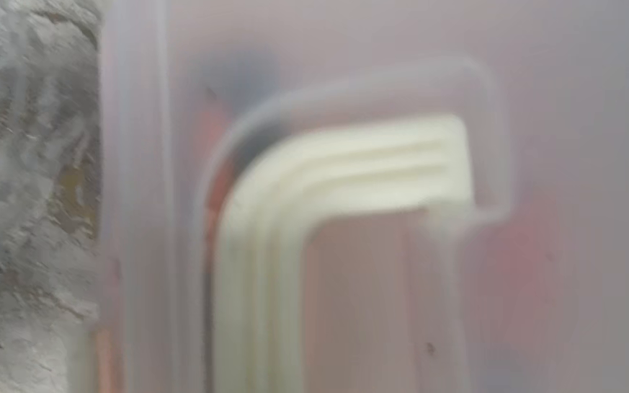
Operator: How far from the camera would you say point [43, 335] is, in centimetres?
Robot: 19.4
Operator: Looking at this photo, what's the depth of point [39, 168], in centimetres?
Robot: 20.4
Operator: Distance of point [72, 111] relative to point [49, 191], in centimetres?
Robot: 3.8
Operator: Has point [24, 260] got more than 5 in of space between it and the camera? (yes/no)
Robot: Yes
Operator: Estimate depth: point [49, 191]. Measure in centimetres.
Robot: 20.4
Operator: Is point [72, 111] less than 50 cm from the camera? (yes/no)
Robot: Yes
